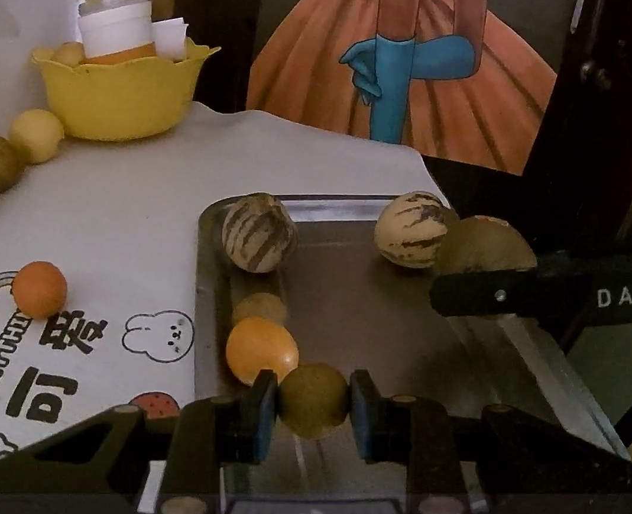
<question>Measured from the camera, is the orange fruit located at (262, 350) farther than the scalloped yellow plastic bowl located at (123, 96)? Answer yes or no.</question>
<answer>No.</answer>
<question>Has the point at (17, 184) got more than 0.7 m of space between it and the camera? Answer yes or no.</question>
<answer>No.</answer>
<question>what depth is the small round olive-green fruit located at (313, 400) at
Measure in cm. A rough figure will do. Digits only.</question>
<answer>13</answer>
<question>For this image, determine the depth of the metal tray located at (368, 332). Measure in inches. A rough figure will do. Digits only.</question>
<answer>10</answer>
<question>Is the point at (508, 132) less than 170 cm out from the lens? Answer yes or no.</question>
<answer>Yes.</answer>
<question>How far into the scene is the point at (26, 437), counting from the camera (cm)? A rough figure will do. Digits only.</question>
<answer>15</answer>
